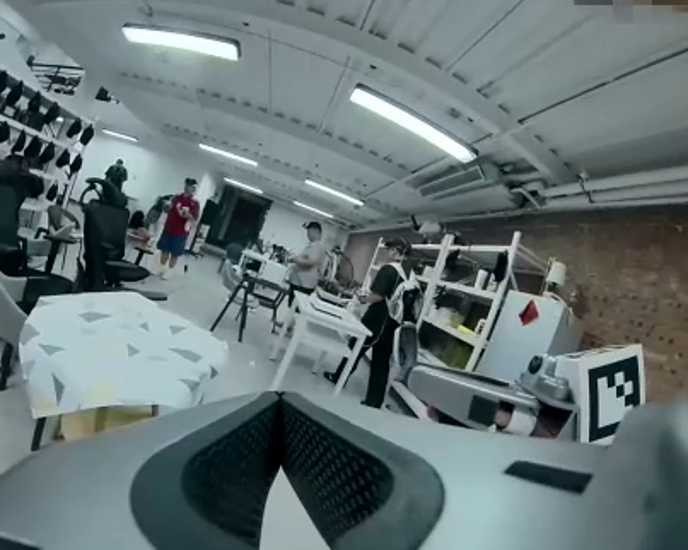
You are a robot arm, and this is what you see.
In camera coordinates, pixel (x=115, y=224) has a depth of 1.9 meters.
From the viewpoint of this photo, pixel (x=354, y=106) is 2.6 meters away.
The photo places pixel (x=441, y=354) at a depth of 2.8 meters.
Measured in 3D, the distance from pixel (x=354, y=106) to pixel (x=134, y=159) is 4.7 meters.
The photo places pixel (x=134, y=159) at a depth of 3.9 meters.
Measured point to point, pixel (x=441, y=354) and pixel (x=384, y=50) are 2.9 meters apart.
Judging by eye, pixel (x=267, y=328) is 3.5 meters from the camera.
